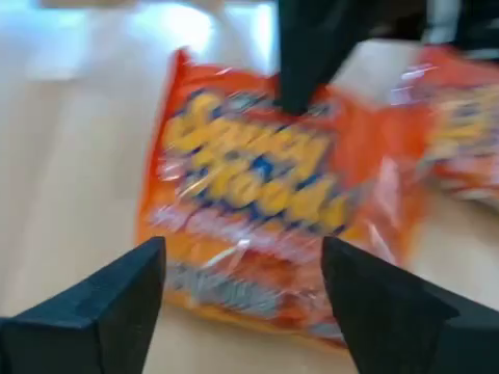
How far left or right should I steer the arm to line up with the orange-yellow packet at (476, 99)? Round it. Should be 17 centimetres right.
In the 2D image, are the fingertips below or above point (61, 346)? In the 2D image, the fingertips are above point (61, 346).
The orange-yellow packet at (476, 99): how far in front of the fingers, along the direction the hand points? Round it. 14 centimetres ahead.
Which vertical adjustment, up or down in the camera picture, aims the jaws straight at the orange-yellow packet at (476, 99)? Head up to aim at the orange-yellow packet at (476, 99).
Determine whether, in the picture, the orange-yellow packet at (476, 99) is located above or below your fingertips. The orange-yellow packet at (476, 99) appears above the fingertips in the picture.
